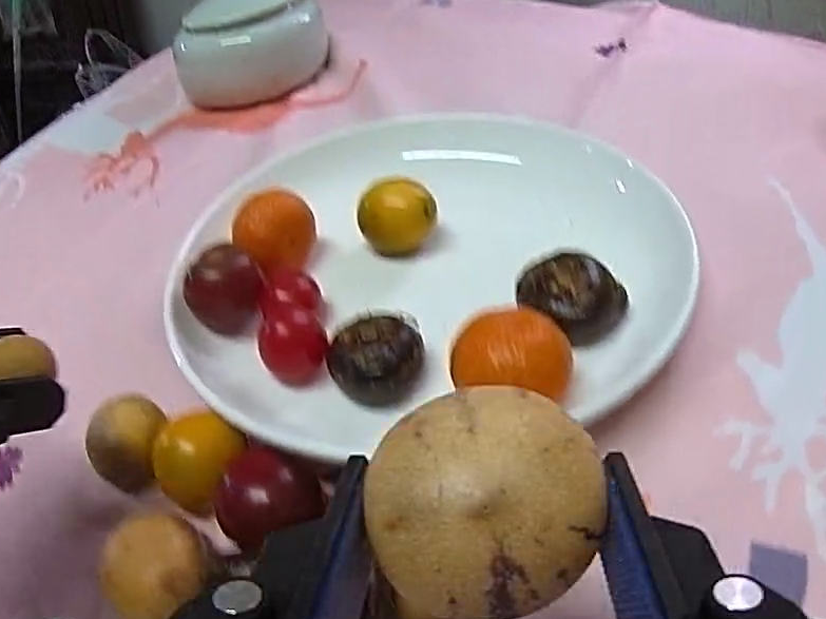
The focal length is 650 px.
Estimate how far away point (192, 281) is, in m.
0.276
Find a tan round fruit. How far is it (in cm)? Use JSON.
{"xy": [484, 488], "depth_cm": 9.4}
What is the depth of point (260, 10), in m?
0.459
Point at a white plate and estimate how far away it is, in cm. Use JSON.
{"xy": [519, 189], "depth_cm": 37.1}
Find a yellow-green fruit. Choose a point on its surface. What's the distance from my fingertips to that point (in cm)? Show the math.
Where the fingertips would meet: pixel (496, 488), depth ≈ 12.9 cm
Yellow-green fruit: pixel (396, 212), depth ≈ 31.7 cm
Forward = object depth - fingertip depth = 31.7 - 12.9 = 18.8 cm
Right of the fingertips ≈ -4.8 cm
Down from the fingertips ≈ -8.5 cm
Distance = √(forward² + right² + down²) = √(18.8² + (-4.8)² + (-8.5)²) = 21.2 cm
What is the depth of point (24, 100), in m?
1.316
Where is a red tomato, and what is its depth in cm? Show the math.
Pixel: (290, 336)
Edge pixels: (277, 312), (309, 381)
Apparent size = √((309 - 277)² + (381 - 312)²) = 76 px
True size ≈ 3.2 cm
Depth = focal length × true size / apparent size = 650 × 3.2 / 76 = 27.4 cm
